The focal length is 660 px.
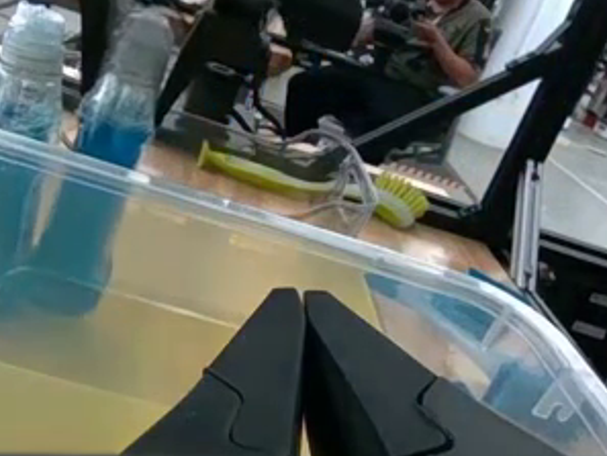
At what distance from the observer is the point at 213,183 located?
706 millimetres

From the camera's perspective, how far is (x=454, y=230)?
3.040 feet

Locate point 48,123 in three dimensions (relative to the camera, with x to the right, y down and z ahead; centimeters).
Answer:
(-14.2, -5.8, 35.6)

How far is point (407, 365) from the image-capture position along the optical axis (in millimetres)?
79

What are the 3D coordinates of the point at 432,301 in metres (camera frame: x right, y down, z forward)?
(0.045, 0.026, 0.239)

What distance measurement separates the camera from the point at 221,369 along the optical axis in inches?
2.98

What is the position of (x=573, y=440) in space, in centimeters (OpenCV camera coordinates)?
(7.4, 5.9, 19.1)

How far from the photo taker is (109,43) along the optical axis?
33.5 cm

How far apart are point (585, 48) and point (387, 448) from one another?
0.794 m

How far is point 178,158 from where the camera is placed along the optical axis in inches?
28.58

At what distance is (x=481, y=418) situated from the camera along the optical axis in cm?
6.8

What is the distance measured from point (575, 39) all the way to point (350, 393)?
0.783 m

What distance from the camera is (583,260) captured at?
3.213ft

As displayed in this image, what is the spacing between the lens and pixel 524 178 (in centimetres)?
82.4
